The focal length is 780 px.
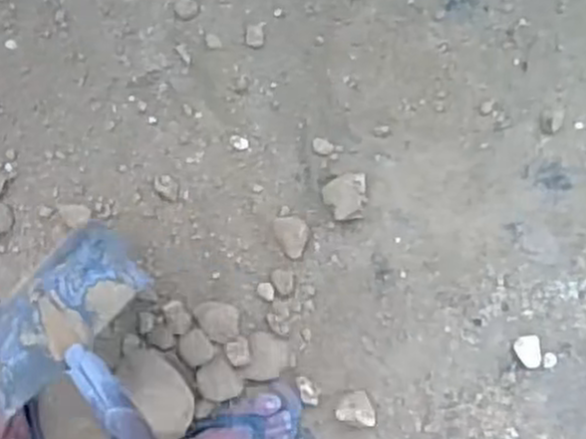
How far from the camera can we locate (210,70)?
113.1 centimetres

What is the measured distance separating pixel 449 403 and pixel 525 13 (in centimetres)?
58.5

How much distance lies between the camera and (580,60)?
3.957 feet

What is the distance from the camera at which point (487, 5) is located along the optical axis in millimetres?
1199

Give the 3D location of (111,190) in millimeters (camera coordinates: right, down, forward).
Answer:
(-266, -42, 1119)

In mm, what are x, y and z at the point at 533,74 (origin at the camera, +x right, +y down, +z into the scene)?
(349, -215, 1203)

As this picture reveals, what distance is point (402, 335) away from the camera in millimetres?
1186

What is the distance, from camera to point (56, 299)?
0.88 meters

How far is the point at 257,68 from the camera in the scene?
3.773 feet

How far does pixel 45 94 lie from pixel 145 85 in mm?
144

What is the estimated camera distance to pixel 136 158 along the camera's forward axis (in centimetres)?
112.7

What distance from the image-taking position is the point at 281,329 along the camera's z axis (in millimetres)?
1154

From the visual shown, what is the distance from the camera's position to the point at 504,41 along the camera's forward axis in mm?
1204

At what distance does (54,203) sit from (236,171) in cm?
27.2

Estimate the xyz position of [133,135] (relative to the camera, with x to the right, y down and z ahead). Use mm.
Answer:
(-235, -123, 1123)

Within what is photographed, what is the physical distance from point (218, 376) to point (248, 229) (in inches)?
8.57

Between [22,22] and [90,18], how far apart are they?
95 mm

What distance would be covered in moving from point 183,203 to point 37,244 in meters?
0.23
